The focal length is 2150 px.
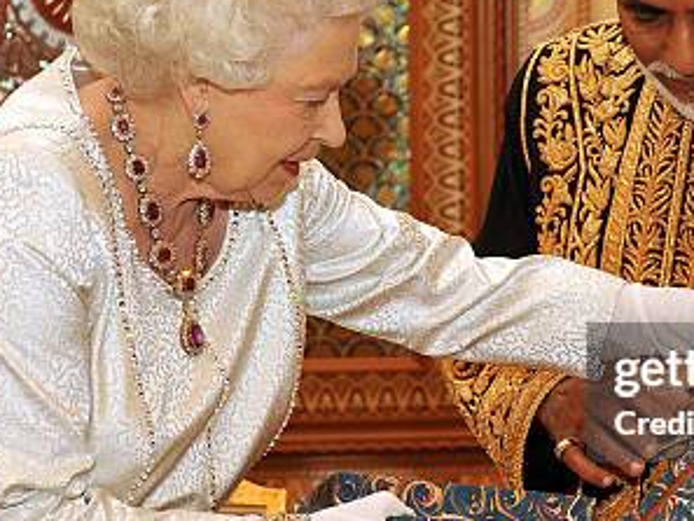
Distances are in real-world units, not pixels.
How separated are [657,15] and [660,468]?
0.57 m

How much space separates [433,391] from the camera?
15.4ft

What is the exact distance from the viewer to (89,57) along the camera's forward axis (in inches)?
89.1

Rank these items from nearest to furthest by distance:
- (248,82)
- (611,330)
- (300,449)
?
(248,82) < (611,330) < (300,449)

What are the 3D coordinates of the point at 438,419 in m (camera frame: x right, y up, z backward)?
(0.20, -0.35, -4.71)

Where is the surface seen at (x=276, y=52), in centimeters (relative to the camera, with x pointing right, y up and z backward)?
(-7, 21, -220)

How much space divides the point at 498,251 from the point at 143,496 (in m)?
0.73

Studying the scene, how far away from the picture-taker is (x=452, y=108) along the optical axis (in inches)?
182

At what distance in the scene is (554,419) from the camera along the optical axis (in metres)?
2.80

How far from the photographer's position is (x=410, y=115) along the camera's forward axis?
4654 mm

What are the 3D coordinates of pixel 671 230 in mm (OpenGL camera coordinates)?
(424, 40, -2788)

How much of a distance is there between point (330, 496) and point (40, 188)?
24.4 inches

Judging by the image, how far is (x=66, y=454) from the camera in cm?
219

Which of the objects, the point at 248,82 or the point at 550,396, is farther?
the point at 550,396

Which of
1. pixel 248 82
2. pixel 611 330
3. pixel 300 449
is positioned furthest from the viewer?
pixel 300 449

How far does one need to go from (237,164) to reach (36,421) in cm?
35

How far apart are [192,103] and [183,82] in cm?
3

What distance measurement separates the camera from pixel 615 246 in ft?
9.25

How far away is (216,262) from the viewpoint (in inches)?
97.5

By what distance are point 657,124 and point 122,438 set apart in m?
0.90

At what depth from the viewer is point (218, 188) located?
2.33 meters
